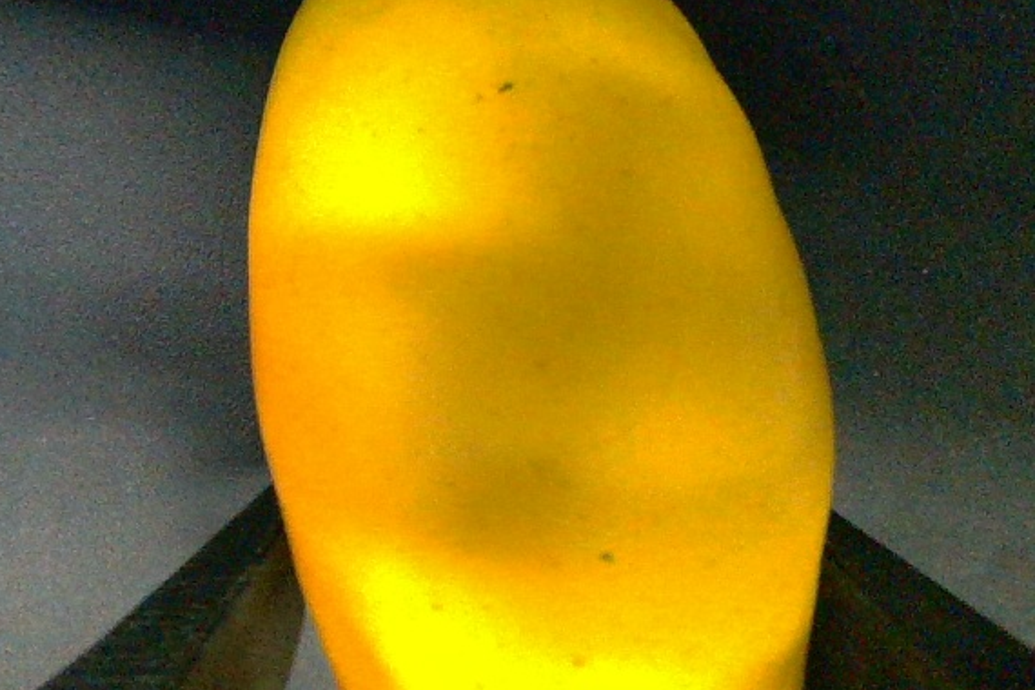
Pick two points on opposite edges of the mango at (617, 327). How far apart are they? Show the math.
Actual span ≈ 5.5 cm
Edge pixels: (251, 327), (818, 327)
Span in pixels = 818 - 251 = 567 px
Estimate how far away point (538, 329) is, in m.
0.061
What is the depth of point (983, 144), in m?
0.107
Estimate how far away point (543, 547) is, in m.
0.061
